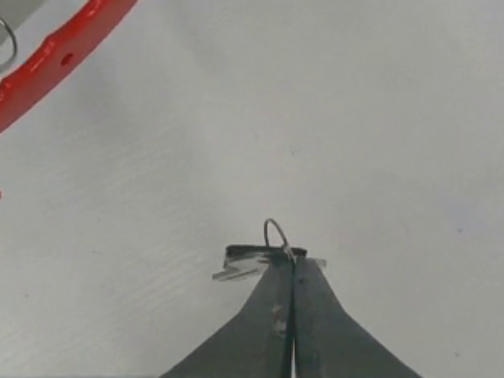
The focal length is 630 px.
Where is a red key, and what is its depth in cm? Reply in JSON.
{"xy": [65, 49], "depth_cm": 22.0}
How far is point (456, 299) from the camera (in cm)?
39.7
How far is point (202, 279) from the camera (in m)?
0.373
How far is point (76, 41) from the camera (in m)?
0.220
